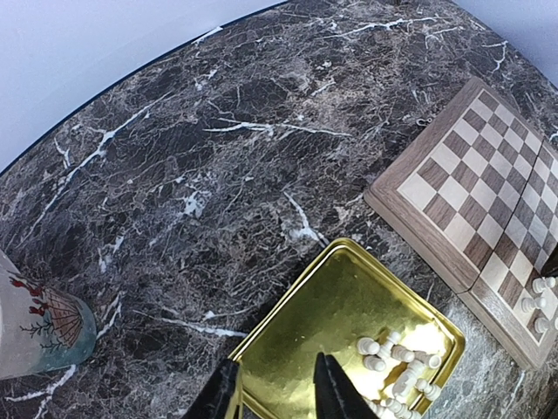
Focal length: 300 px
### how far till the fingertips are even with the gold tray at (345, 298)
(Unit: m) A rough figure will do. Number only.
0.14

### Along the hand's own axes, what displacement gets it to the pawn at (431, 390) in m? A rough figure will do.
right: 0.14; down: 0.15; forward: 0.06

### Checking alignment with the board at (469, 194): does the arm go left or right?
right

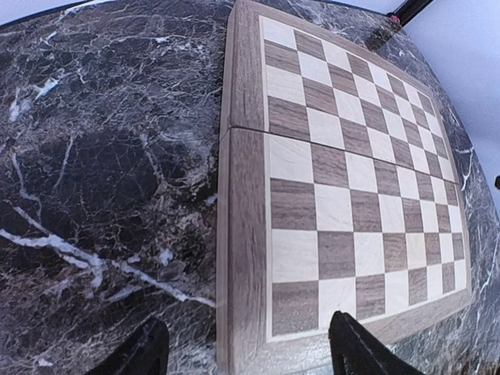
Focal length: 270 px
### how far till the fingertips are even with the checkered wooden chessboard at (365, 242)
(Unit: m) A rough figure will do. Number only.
0.08

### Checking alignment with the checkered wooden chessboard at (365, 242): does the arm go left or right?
right

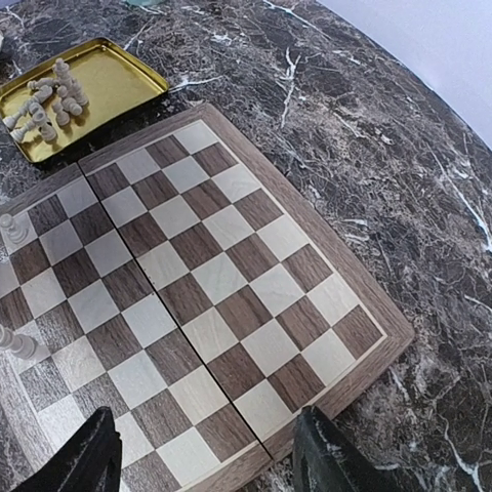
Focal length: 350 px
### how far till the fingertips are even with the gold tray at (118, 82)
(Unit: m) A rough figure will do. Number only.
0.37

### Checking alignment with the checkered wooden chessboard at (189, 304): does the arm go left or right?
left

